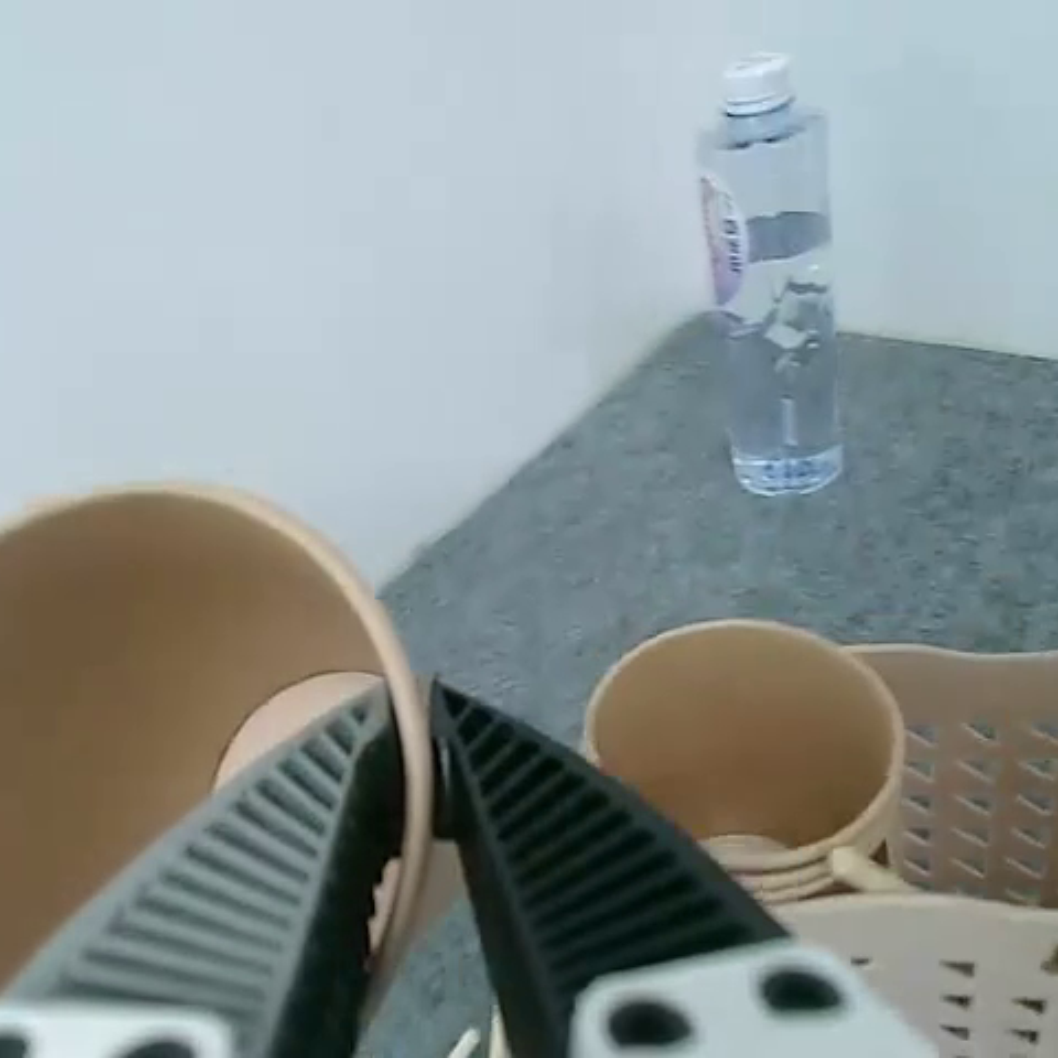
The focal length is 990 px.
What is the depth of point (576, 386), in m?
0.69
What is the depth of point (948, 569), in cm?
49.8
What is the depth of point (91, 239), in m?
0.43
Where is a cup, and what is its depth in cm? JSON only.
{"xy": [748, 728], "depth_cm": 28.1}
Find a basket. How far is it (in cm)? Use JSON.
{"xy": [1056, 832], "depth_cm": 28.9}
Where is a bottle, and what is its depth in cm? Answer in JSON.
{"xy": [763, 155], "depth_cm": 46.4}
